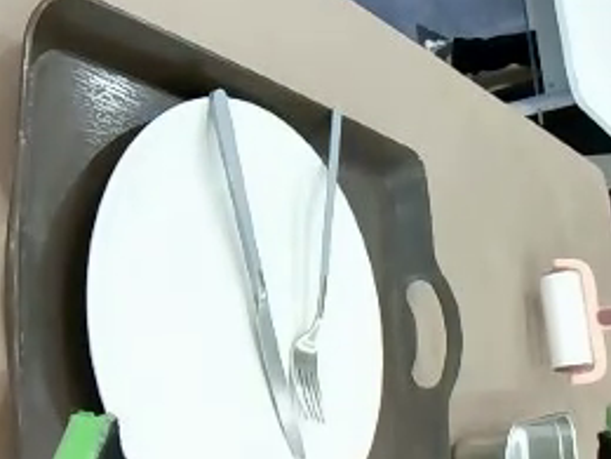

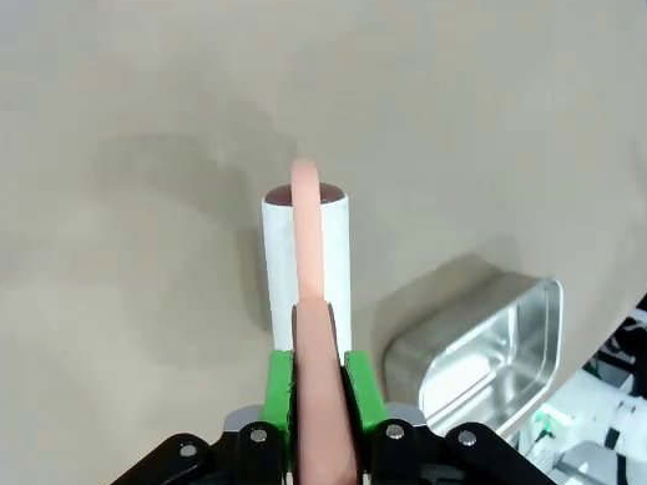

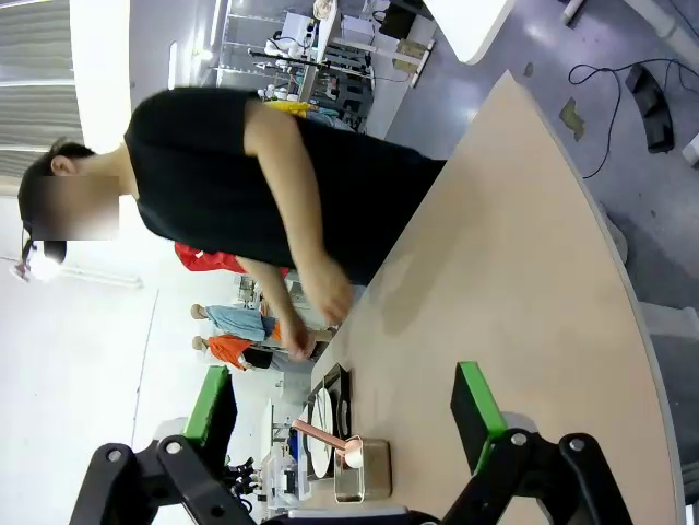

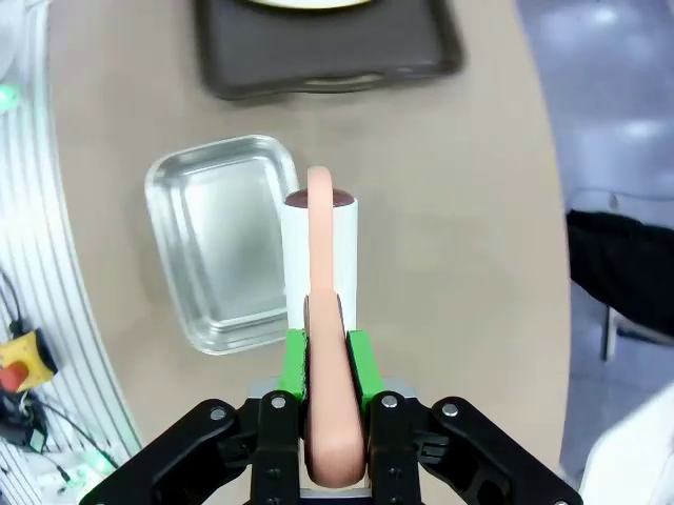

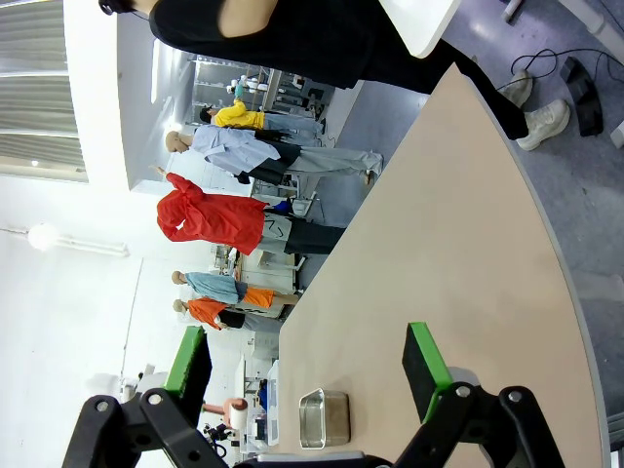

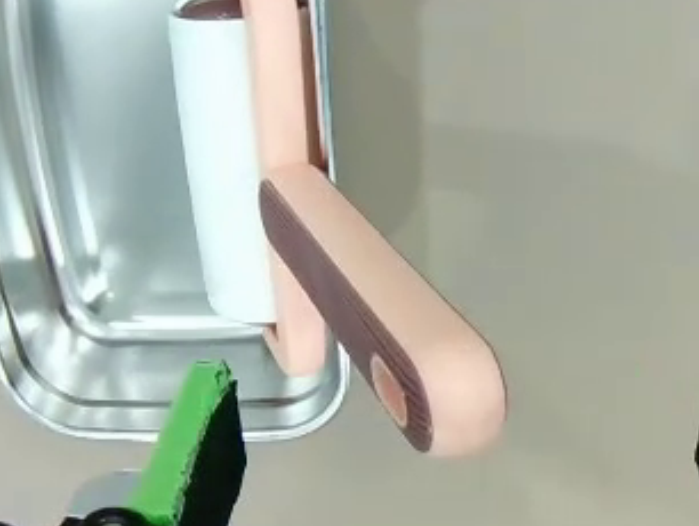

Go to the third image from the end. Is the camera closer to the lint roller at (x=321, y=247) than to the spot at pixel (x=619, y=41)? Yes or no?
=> Yes
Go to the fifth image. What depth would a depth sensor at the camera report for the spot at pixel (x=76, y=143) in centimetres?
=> 403.2cm
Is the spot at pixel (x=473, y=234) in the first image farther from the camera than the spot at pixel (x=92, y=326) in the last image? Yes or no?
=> Yes
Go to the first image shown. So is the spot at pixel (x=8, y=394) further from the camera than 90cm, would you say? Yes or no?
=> No
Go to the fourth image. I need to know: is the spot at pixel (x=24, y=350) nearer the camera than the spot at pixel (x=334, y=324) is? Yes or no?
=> No
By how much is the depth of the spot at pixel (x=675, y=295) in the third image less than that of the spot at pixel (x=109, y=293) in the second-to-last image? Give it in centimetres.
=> 399.3cm
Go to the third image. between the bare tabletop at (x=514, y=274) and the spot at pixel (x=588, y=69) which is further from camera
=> The spot at pixel (x=588, y=69)
